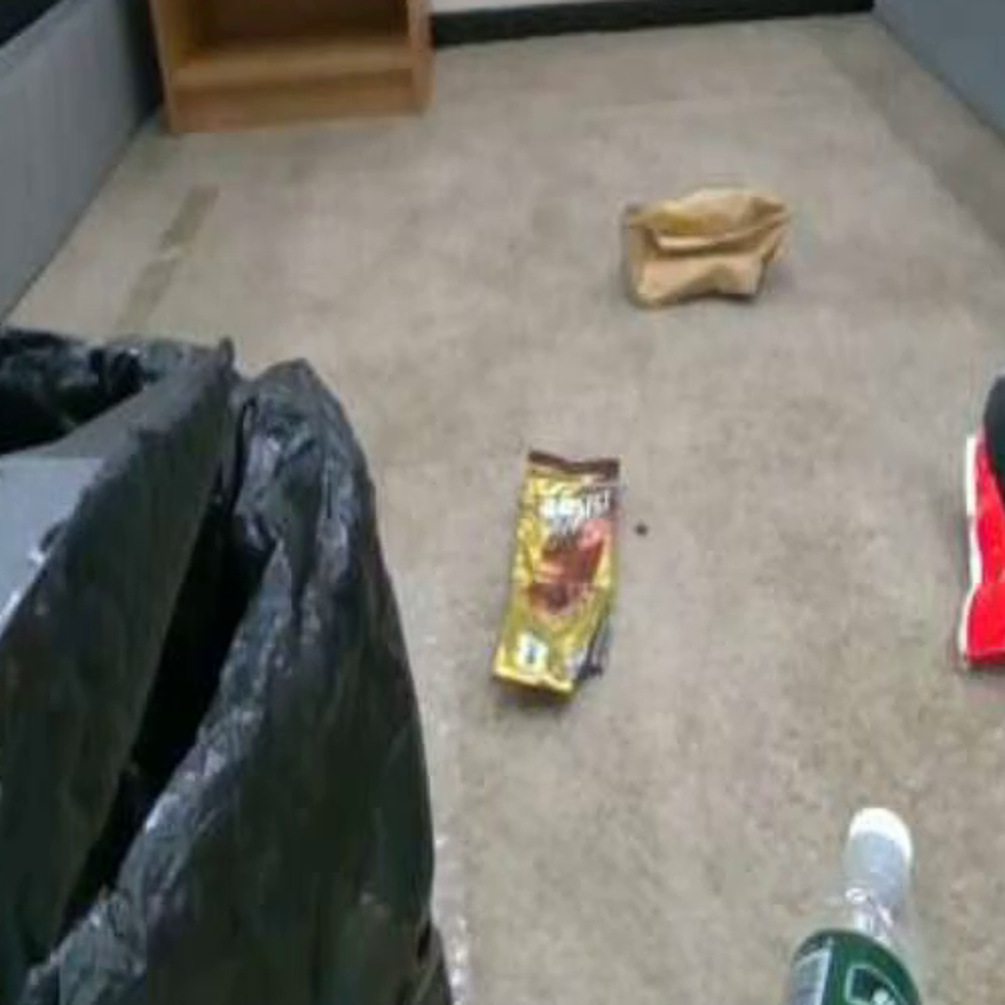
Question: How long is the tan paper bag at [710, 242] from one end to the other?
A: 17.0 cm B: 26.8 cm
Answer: A

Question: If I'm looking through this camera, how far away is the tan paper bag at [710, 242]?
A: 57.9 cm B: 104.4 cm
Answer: B

